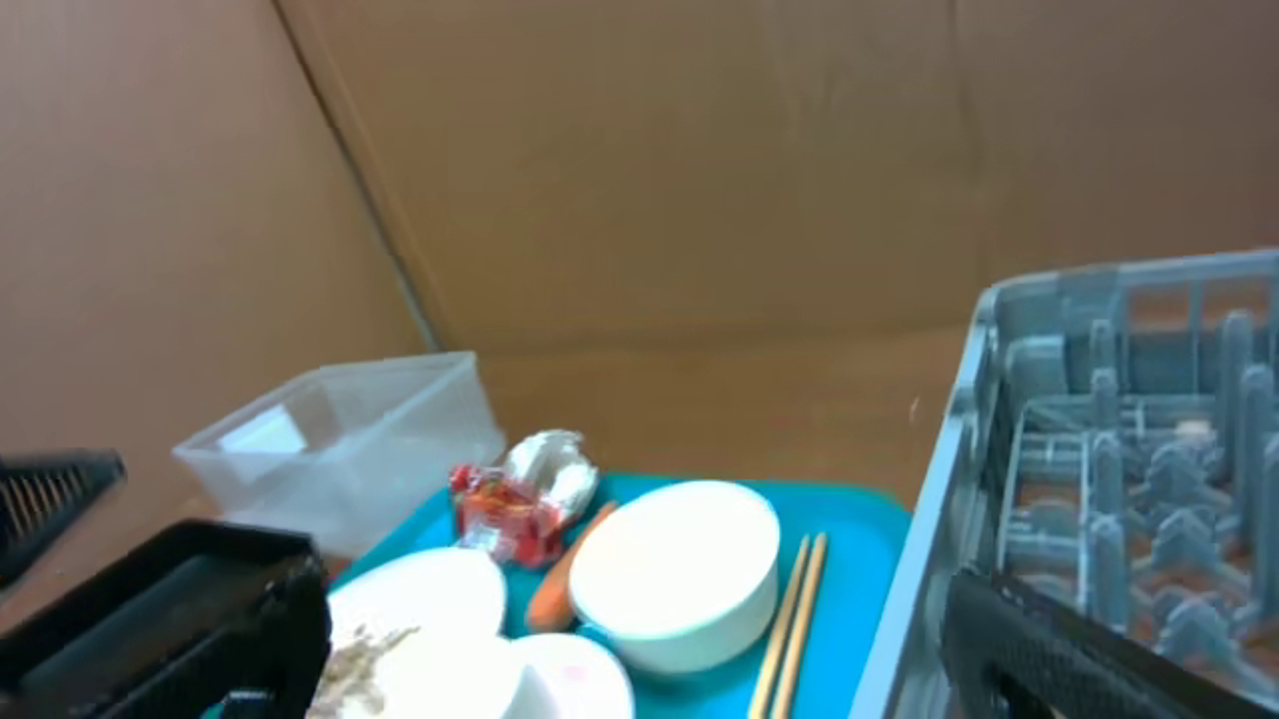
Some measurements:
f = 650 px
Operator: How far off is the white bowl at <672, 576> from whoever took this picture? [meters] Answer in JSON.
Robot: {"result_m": 0.357}
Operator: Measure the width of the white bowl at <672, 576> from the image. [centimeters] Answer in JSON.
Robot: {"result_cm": 11.4}
